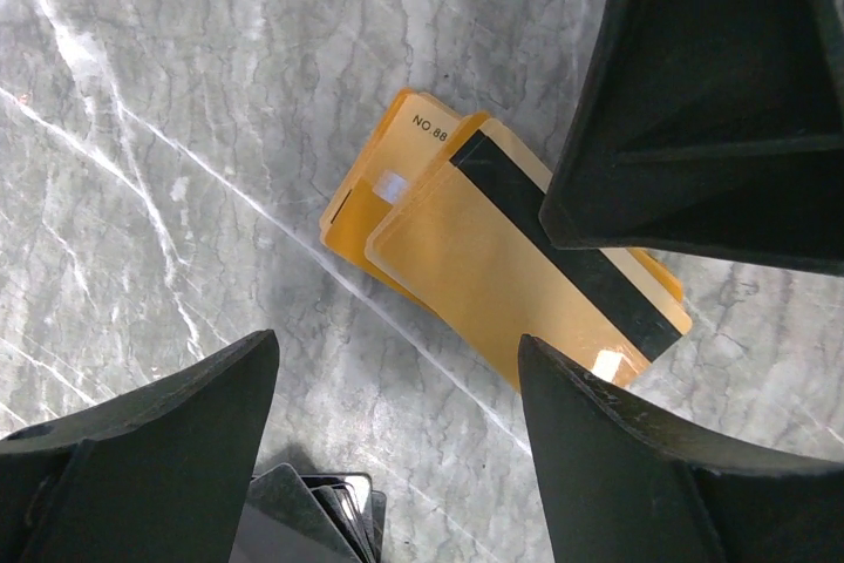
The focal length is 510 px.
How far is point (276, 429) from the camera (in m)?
0.185
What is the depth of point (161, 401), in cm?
9.0
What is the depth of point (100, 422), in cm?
7.9
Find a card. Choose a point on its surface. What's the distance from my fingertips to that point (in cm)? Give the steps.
Where the fingertips would meet: pixel (396, 344), depth ~ 14.9 cm
Card: pixel (457, 243), depth ~ 15.5 cm
Ahead = object depth - fingertip depth = 15.5 - 14.9 = 0.6 cm
Right of the fingertips ~ 1.8 cm
Down from the fingertips ~ -3.0 cm
Distance = sqrt(ahead**2 + right**2 + down**2) = sqrt(0.6**2 + 1.8**2 + (-3.0)**2) = 3.5 cm
